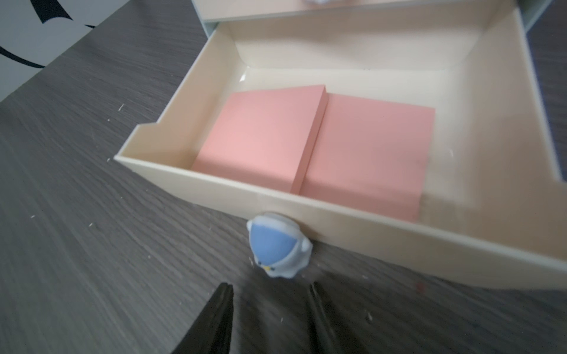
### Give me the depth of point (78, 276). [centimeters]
13.3

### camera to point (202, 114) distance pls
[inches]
5.8

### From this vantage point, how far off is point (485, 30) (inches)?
4.0

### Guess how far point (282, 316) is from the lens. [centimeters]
9.6

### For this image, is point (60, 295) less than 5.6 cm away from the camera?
no

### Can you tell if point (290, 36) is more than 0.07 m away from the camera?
yes

